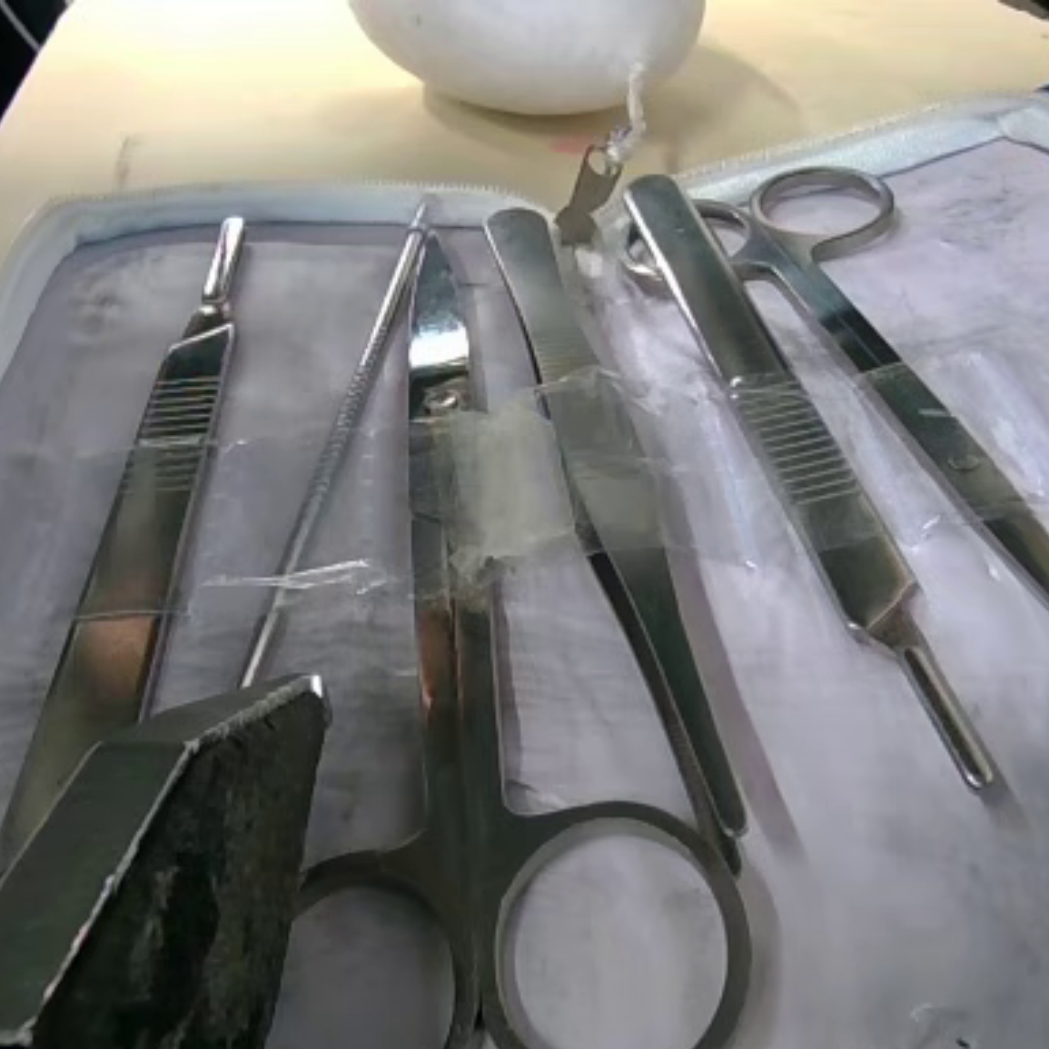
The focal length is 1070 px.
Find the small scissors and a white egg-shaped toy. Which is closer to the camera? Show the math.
Small scissors: at (472, 856), depth ≈ 9.8 cm
White egg-shaped toy: at (521, 55), depth ≈ 20.8 cm
Depths: 9.8 < 20.8
Closer: small scissors
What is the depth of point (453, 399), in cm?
14.2
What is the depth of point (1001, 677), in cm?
11.0
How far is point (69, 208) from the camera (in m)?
0.18
